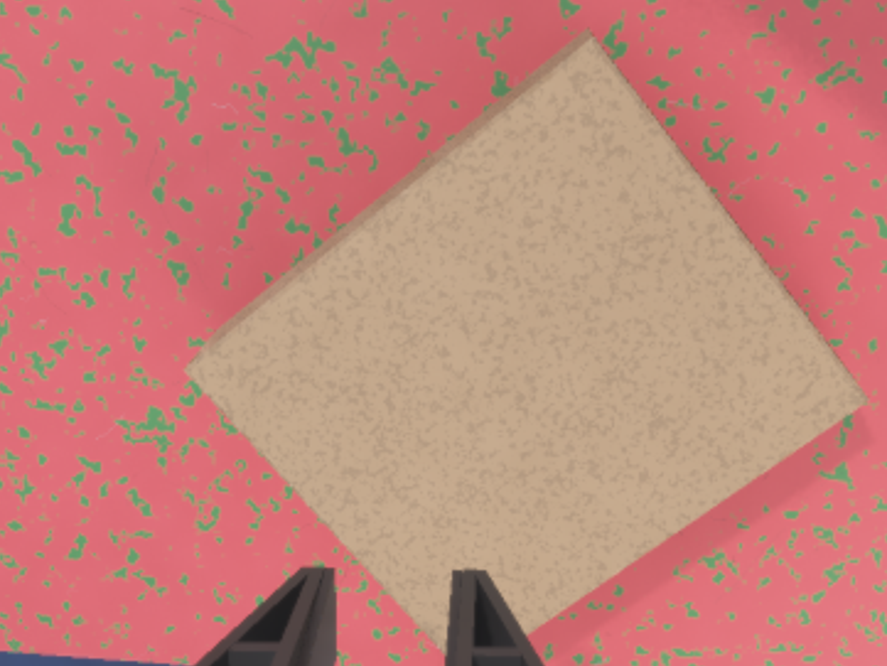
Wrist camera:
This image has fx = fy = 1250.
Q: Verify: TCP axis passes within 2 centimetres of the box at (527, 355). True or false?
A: False.
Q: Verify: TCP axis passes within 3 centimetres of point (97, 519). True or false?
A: False.
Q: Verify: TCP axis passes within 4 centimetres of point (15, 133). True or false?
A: False.
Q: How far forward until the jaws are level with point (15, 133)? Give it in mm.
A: Roughly 67 millimetres.
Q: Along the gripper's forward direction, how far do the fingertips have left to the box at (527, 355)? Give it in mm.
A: Roughly 40 millimetres.
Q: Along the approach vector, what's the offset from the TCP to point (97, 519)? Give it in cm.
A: Roughly 6.8 centimetres.
